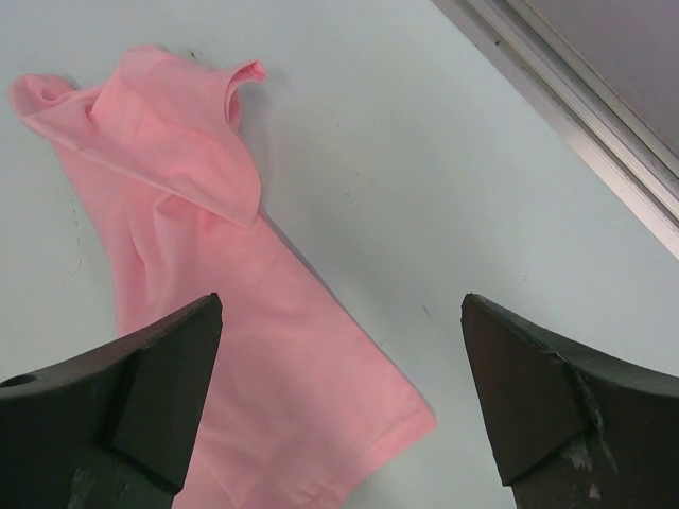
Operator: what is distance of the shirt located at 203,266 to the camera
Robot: 0.343 m
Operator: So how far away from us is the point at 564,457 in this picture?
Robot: 0.080 m
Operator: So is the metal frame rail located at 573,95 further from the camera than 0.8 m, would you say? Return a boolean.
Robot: false
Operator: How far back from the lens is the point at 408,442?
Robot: 0.322 m
